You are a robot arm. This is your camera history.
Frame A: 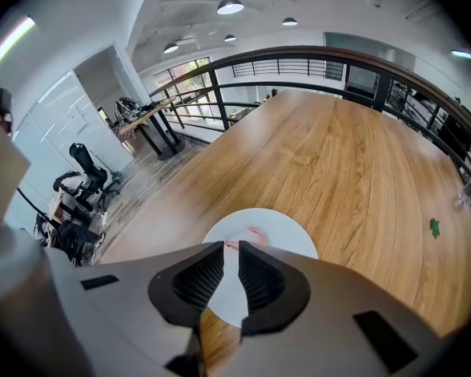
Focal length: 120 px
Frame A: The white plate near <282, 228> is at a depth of 15.2 cm.
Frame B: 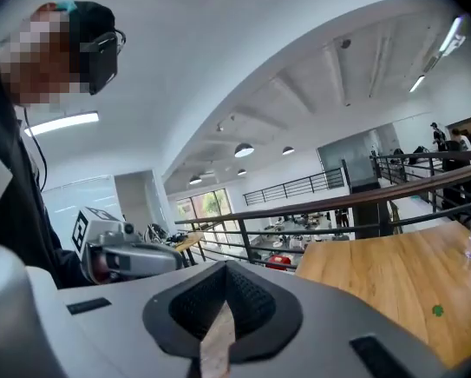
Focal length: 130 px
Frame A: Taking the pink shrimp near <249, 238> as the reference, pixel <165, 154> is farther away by 167.8 cm.
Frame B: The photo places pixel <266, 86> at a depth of 302.0 cm.
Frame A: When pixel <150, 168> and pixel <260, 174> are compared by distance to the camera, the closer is pixel <260, 174>.
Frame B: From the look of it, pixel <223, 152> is 591.1 cm from the camera.
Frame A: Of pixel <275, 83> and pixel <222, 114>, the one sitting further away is pixel <222, 114>.
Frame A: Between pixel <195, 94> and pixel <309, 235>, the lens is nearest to pixel <309, 235>.
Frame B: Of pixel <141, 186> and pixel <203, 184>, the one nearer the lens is pixel <141, 186>.
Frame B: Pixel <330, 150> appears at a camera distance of 483.7 cm.
